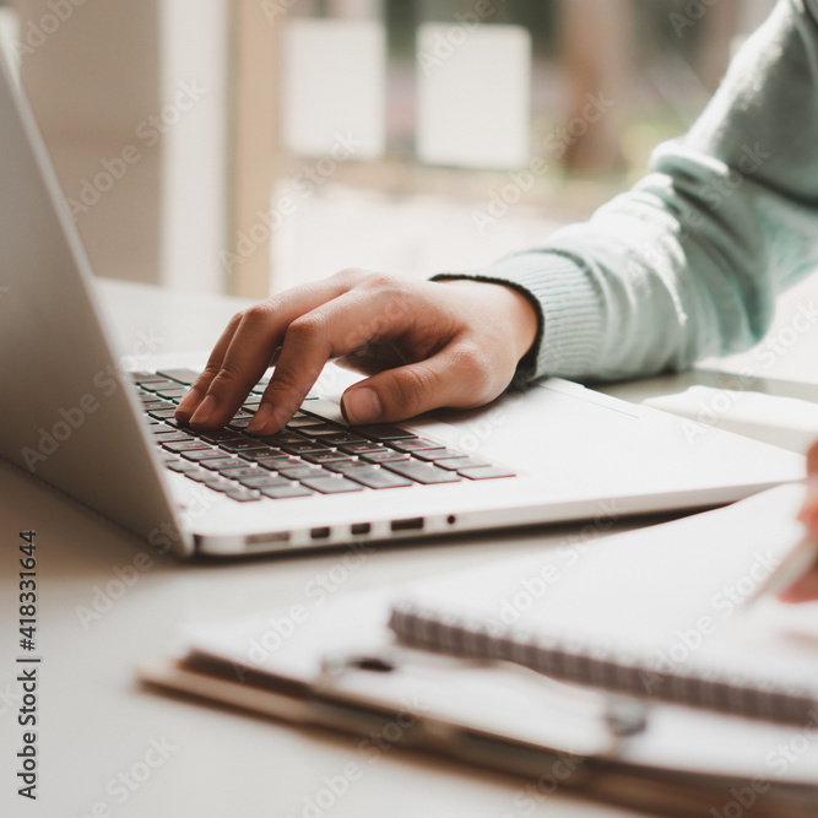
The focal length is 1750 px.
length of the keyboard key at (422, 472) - 29 mm
